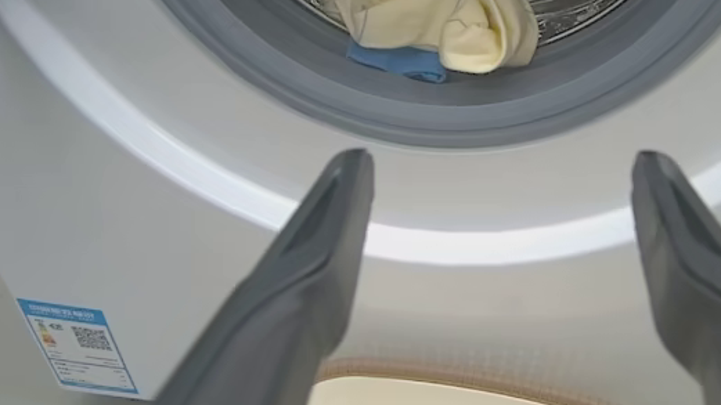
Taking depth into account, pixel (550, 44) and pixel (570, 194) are 9.0 centimetres apart.
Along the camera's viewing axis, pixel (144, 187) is 43.6 centimetres out.
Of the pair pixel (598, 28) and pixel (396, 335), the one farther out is pixel (396, 335).
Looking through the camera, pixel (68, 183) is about 44.9 centimetres away.
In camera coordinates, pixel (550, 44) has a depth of 36.5 centimetres.
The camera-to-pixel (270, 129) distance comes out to 40.9 centimetres.
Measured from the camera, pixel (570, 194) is 39.2 centimetres away.
